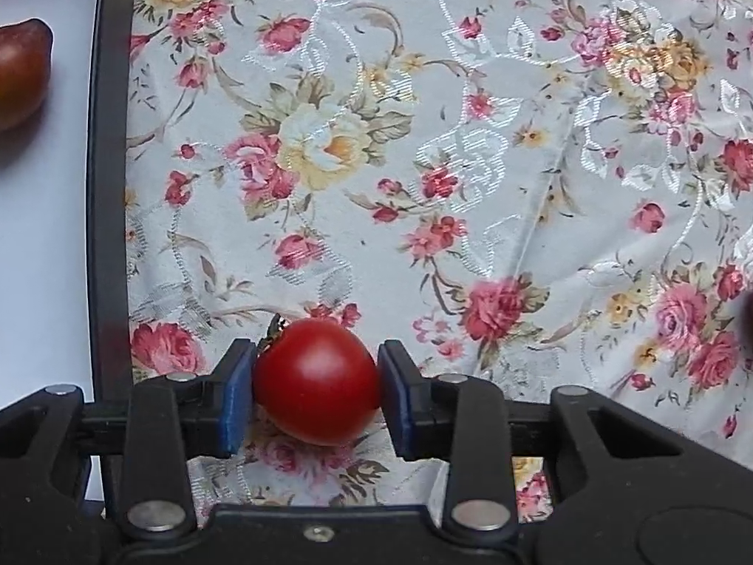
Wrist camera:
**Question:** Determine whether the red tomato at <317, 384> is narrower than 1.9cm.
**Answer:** no

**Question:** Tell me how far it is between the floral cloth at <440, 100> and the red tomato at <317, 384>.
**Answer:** 10.7cm

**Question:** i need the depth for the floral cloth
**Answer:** 18.6cm

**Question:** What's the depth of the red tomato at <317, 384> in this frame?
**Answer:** 13.3cm

